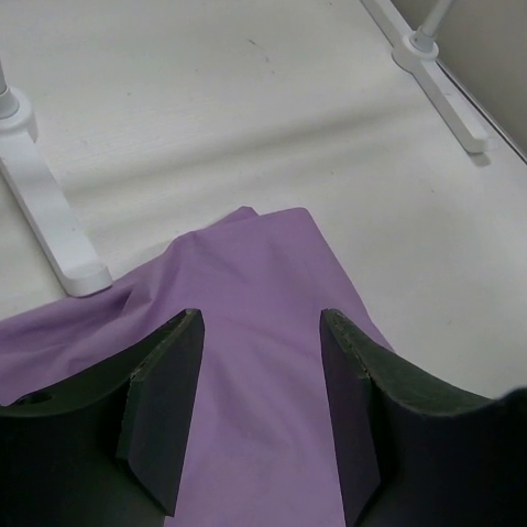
Turning the picture 90 degrees anticlockwise into portrait, which half would hold the stand at (42,213), the top or bottom?

bottom

Which side should I shove the stand at (42,213) from, right or left, so it slides out of the frame across the closer side edge?

right

